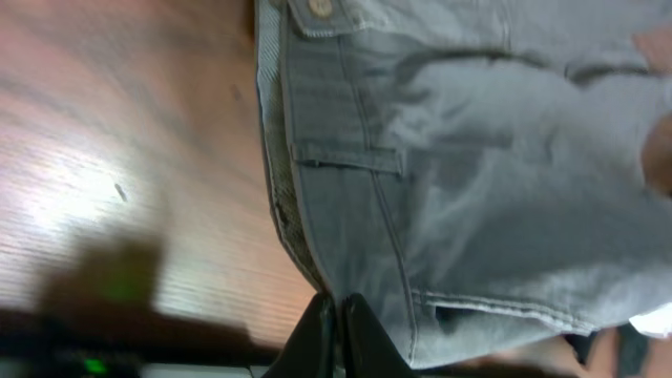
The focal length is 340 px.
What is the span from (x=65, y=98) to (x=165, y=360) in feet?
0.552

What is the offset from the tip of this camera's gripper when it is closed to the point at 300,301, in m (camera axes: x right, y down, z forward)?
(-0.031, 0.060, 0.189)

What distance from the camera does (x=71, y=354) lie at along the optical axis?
0.623ft

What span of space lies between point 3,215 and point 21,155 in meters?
0.035

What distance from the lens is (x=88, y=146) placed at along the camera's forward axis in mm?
190

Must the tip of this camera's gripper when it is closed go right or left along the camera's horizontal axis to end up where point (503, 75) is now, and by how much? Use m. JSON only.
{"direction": "right", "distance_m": 0.142}

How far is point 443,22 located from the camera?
0.859ft

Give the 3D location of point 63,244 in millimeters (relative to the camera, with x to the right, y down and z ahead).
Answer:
(-162, 32, 198)

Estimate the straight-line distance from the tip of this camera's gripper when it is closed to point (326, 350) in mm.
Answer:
30

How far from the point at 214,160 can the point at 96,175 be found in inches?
2.62

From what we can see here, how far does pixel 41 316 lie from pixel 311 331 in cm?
22.3

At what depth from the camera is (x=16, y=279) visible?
0.192m

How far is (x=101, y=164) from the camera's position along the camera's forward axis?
7.70 inches

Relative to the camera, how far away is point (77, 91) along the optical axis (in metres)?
0.182

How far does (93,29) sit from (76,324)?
0.177m

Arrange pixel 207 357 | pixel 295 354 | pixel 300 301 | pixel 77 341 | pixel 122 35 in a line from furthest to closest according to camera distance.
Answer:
pixel 300 301, pixel 207 357, pixel 77 341, pixel 122 35, pixel 295 354

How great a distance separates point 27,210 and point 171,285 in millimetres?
91

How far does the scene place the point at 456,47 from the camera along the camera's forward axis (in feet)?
0.891

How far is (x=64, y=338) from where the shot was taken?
0.684ft

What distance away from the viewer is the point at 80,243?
0.201 m

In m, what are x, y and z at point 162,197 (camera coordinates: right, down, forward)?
(-0.112, 0.005, 0.215)

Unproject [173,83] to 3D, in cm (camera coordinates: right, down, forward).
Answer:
(-9.8, -6.3, 20.1)

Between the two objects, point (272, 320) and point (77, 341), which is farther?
point (272, 320)

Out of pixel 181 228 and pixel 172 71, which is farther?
pixel 181 228

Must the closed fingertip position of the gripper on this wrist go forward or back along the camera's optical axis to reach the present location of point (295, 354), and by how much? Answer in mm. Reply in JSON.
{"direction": "back", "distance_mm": 34}

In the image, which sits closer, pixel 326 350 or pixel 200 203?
pixel 326 350

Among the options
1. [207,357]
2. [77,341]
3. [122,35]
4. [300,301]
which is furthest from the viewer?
[300,301]
